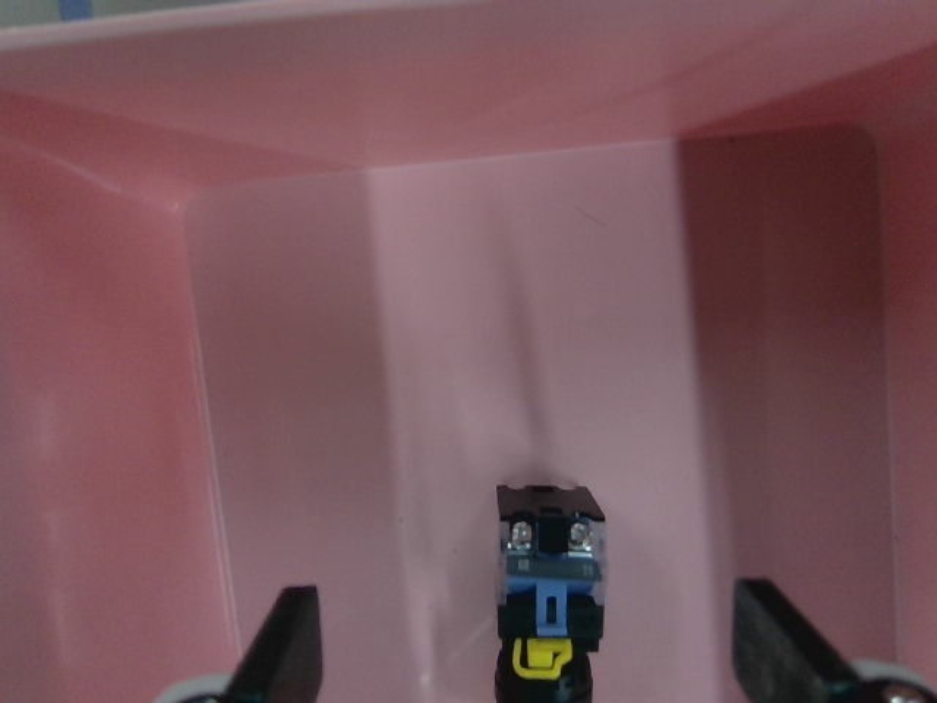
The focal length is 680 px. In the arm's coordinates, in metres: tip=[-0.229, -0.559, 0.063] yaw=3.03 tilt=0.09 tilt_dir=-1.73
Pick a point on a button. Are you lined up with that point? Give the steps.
Button: pixel (549, 586)
Where the gripper would land: (516, 564)
Error right in the picture: about 0.010 m
Error up in the picture: about -0.006 m
Picture right, in the arm's axes = (cos(yaw), sin(yaw)) = (cos(3.03), sin(3.03)) = (-0.994, 0.111)
Picture up, in the arm's axes = (-sin(yaw), cos(yaw)) = (-0.111, -0.994)
Move = error right * picture right + error up * picture up = 0.010 * (-0.994, 0.111) + (-0.006) * (-0.111, -0.994) = (-0.009, 0.007) m
Target = tip + move = (-0.229, -0.559) + (-0.009, 0.007) = (-0.238, -0.552) m
Distance to move = sqrt((-0.009)^2 + 0.007^2) = 0.011 m
Lined up (within 0.02 m)? 0.011 < 0.02, so yes
